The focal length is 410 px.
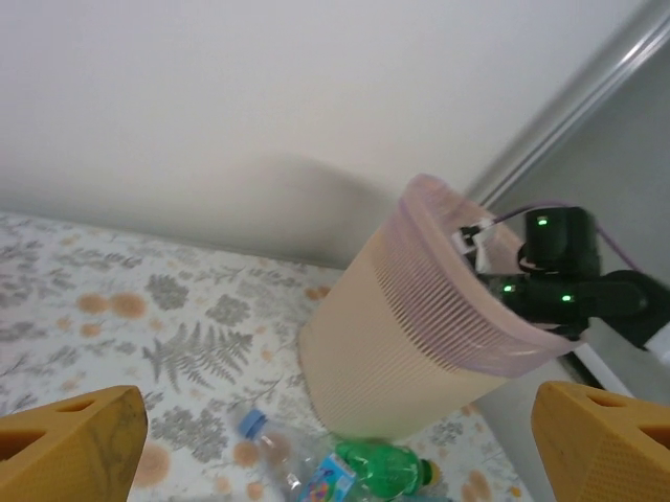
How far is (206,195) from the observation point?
662mm

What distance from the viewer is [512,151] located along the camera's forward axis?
873mm

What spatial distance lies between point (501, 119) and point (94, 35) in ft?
2.27

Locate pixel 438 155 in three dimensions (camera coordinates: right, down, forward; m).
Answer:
(0.210, -0.188, 0.806)

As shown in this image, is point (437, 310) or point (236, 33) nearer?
point (437, 310)

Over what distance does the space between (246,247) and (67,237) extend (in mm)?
312

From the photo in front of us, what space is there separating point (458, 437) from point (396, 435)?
0.18 metres

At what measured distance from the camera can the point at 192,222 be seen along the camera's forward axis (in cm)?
69.0

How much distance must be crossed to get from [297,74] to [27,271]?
41.8 cm

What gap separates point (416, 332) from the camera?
44.7 centimetres

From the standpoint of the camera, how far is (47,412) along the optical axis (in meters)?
0.08

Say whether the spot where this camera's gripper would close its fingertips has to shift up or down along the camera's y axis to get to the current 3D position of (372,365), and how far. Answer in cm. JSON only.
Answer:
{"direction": "down", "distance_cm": 10.1}

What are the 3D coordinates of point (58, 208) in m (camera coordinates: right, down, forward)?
(-0.385, -0.060, 0.578)

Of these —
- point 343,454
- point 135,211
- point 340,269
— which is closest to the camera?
point 343,454

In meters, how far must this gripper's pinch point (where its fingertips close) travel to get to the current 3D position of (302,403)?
0.50

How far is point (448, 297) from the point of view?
41.4cm

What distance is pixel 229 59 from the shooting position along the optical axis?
0.52 meters

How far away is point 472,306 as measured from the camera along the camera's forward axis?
0.40m

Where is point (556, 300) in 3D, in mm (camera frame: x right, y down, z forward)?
(237, 52, 429)

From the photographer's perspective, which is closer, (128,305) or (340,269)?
(128,305)

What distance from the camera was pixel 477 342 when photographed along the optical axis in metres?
0.42

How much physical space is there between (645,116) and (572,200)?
0.19 metres

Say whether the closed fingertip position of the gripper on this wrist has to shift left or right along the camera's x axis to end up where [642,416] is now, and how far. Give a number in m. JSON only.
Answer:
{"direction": "right", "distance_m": 0.053}

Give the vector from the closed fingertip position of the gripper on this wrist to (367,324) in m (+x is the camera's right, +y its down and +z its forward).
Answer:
(0.043, 0.054, 0.405)

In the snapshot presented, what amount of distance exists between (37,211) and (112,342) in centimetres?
24.9

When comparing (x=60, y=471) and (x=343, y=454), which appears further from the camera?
(x=343, y=454)

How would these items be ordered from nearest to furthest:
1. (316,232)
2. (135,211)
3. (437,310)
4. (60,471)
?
(60,471), (437,310), (135,211), (316,232)
